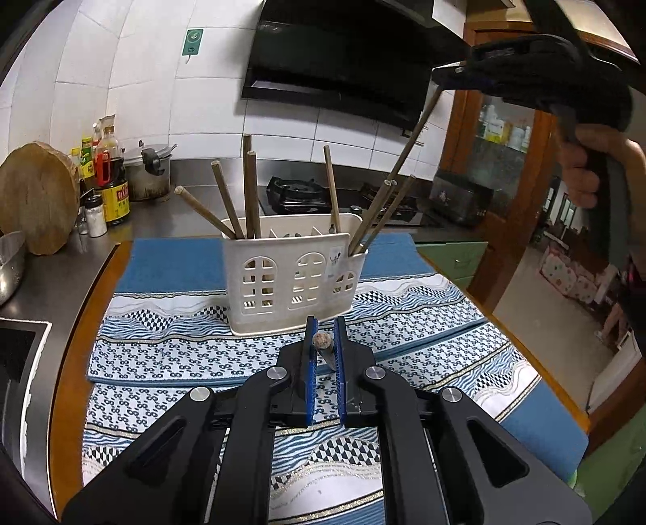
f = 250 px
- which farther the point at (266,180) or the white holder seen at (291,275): The point at (266,180).
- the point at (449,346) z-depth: 351 mm.
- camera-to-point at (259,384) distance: 73 mm.
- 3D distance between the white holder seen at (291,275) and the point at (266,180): 872 mm.
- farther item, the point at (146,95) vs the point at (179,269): The point at (146,95).
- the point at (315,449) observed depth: 199 mm.
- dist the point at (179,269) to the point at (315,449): 366 mm.
